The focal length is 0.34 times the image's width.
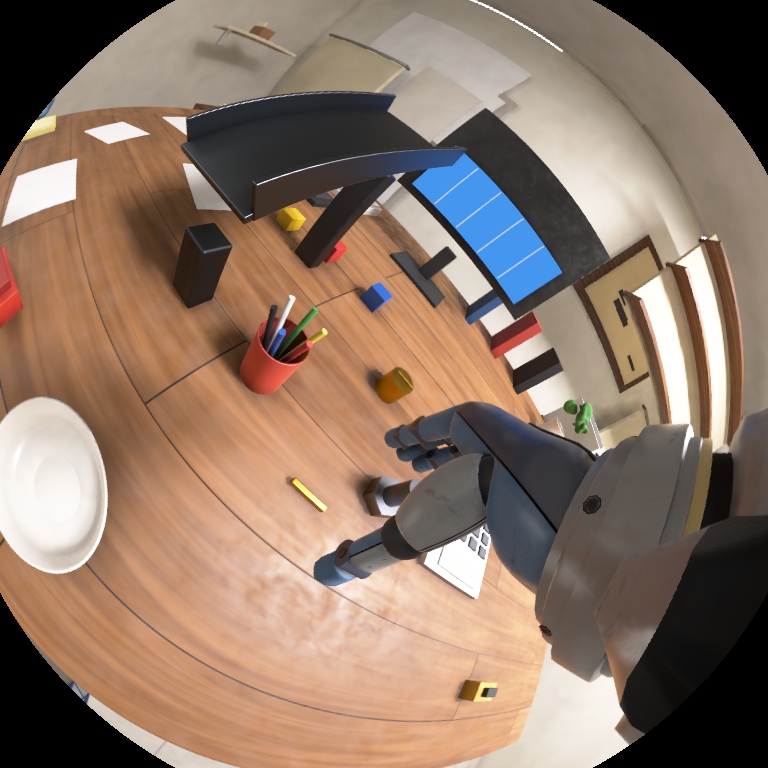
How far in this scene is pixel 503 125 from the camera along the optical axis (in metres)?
0.54

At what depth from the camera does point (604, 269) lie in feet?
4.95

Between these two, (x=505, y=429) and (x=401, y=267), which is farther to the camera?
(x=401, y=267)

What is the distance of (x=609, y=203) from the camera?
1.22 meters

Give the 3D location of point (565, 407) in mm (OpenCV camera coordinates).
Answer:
(915, 118, 1108)

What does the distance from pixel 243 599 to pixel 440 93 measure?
9.727ft

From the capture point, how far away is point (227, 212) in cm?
42.7

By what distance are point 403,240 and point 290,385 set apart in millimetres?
1041

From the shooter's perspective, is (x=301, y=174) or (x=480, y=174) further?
(x=480, y=174)

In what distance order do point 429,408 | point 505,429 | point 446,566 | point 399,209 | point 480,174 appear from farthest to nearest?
point 399,209 → point 480,174 → point 429,408 → point 446,566 → point 505,429

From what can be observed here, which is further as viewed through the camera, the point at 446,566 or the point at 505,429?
the point at 446,566

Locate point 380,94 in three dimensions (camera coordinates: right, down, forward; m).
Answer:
(-0.006, -0.485, 0.248)

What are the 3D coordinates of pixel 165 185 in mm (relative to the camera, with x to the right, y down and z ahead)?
(-489, -444, 319)

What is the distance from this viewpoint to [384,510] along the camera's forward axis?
0.36 m

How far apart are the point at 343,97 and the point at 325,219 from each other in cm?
25.8

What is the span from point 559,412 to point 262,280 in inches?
69.99

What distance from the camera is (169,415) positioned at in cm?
23.4

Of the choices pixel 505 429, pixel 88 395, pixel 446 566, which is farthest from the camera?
pixel 446 566

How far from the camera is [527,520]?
0.164 feet

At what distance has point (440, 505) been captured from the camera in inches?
2.86

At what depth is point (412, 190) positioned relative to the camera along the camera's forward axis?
81.1 cm

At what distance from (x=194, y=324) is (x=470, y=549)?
0.64 metres

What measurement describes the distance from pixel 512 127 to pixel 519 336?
1.93 meters
